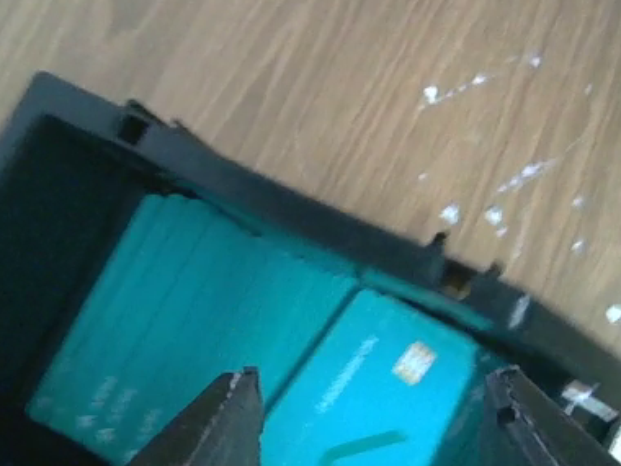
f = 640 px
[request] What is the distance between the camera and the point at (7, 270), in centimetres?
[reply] It's 19.3 cm away.
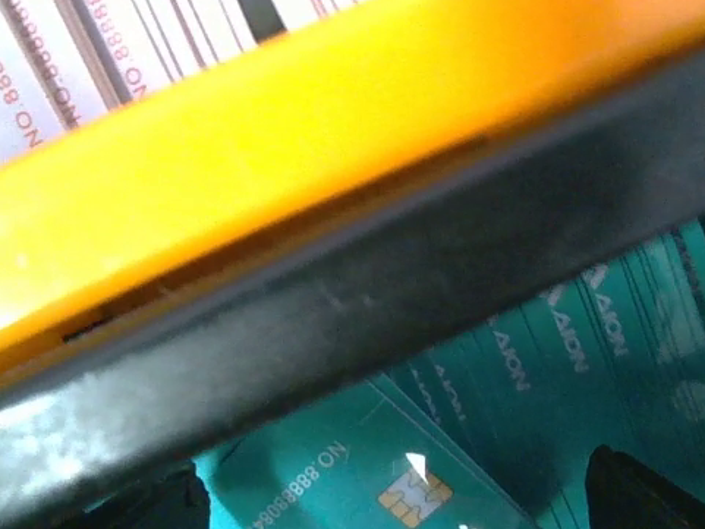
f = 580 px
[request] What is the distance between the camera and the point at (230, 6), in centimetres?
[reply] It's 9.3 cm away.
